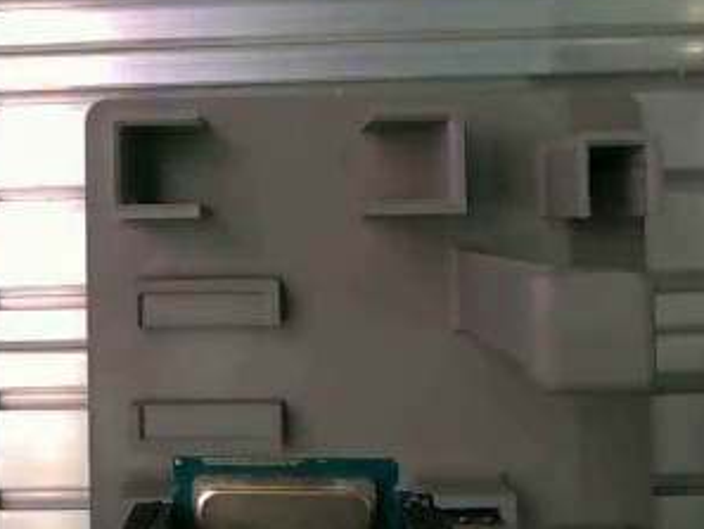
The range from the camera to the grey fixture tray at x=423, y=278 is 37.3cm.
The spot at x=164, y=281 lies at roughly 35.7cm from the camera.
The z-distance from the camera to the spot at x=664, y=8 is 38.4cm.
